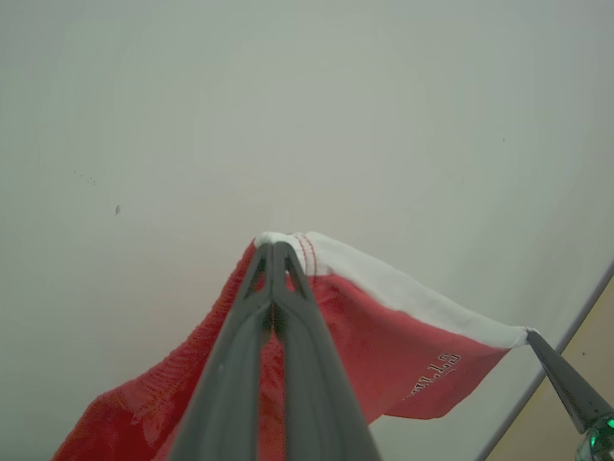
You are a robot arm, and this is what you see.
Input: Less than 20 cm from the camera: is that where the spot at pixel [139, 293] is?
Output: no
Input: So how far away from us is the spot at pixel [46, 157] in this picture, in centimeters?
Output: It's roughly 25.2 cm from the lens.
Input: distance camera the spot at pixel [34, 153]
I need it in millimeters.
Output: I'd estimate 247 mm.
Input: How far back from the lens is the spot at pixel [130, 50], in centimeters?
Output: 26.7 cm, roughly.
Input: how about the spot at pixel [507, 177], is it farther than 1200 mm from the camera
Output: no
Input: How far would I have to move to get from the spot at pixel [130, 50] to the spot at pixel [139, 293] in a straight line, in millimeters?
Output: It's about 246 mm.
